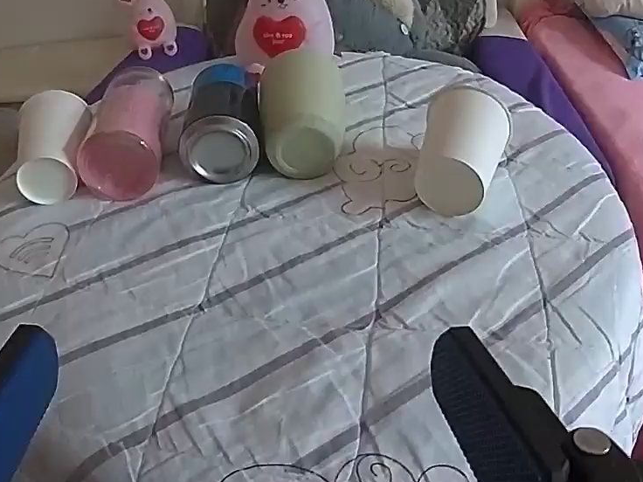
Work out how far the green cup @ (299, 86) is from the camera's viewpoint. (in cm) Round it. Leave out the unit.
43
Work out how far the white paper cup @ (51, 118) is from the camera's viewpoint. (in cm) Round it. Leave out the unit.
43
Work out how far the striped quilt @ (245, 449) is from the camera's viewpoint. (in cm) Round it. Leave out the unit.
24
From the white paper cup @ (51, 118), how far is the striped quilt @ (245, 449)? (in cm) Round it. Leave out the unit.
31
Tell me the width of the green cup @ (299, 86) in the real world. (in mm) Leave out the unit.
66
